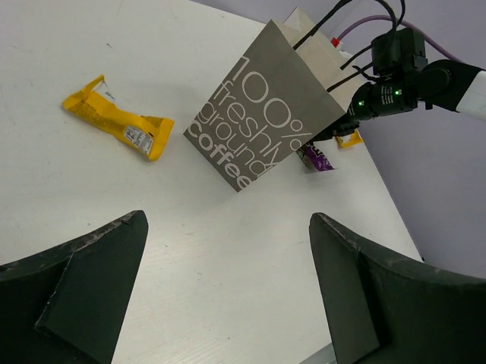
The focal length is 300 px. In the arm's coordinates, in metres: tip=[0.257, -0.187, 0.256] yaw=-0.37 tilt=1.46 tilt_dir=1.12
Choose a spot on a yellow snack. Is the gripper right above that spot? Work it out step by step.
Yellow snack: at (118, 125)
Going straight down, the gripper lands at: (113, 297)
Error right in the picture ≈ -0.044 m
Error up in the picture ≈ 0.205 m
Picture right, in the arm's axes = (cos(yaw), sin(yaw)) = (cos(-0.37), sin(-0.37)) = (0.932, -0.362)
Picture up, in the arm's axes = (-sin(yaw), cos(yaw)) = (0.362, 0.932)
Move = error right × picture right + error up × picture up = -0.044 × (0.932, -0.362) + 0.205 × (0.362, 0.932) = (0.033, 0.207) m
Target = tip + move = (0.257, -0.187) + (0.033, 0.207) = (0.290, 0.020) m
Distance to move = √(0.033² + 0.207²) = 0.210 m
Lined up (within 0.02 m)? 0.210 ≥ 0.02, so no
